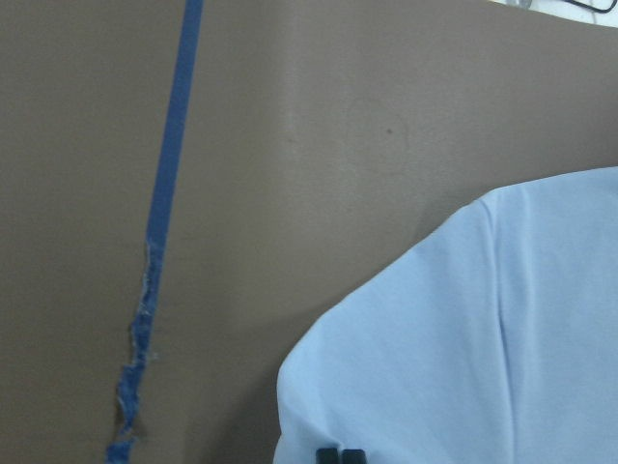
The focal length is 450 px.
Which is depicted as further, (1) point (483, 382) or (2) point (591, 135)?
(2) point (591, 135)

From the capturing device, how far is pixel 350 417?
20.5cm

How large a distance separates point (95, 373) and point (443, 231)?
19.2 cm

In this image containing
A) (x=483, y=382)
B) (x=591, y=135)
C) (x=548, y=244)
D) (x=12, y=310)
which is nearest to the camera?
(x=12, y=310)

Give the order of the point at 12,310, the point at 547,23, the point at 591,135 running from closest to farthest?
the point at 12,310 < the point at 591,135 < the point at 547,23

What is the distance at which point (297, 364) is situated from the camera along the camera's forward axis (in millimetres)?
206

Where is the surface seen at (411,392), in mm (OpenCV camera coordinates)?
(51, 79, 225)

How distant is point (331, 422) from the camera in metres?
0.197

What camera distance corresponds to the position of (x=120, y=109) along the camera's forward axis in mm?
237

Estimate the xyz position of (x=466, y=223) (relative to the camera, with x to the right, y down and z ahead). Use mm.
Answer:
(92, -6, 262)

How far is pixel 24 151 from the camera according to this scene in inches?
8.64

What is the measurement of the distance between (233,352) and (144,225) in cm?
7.6

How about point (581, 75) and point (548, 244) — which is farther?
point (581, 75)

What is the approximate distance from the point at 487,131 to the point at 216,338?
20.8 centimetres

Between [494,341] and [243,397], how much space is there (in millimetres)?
137

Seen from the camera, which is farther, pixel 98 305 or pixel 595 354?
pixel 595 354

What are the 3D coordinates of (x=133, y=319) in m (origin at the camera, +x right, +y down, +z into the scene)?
(-0.081, 0.039, 0.208)

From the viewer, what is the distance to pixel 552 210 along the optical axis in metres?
0.279

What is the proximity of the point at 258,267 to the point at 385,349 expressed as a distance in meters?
0.077

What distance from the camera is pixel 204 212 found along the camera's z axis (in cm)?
23.1

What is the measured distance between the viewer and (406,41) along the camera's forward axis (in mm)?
293

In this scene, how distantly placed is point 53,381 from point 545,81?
1.123ft

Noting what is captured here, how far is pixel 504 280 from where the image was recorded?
0.257m
